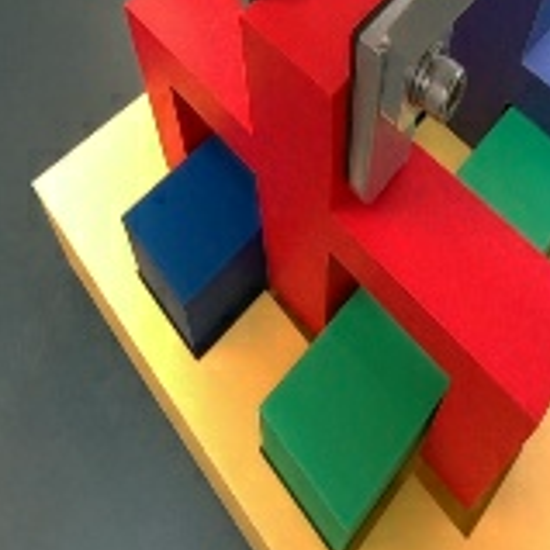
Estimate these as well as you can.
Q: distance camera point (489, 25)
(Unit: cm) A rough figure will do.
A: 20
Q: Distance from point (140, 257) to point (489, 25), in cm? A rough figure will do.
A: 15
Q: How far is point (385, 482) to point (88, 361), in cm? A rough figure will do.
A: 16
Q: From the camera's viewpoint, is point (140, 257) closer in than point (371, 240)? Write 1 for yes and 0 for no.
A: 0
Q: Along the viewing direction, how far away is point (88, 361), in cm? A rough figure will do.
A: 26
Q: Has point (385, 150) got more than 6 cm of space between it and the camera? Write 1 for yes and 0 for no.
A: 1
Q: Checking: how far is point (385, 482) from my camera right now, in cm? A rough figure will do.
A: 15
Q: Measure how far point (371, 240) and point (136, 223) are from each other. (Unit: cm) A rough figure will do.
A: 9
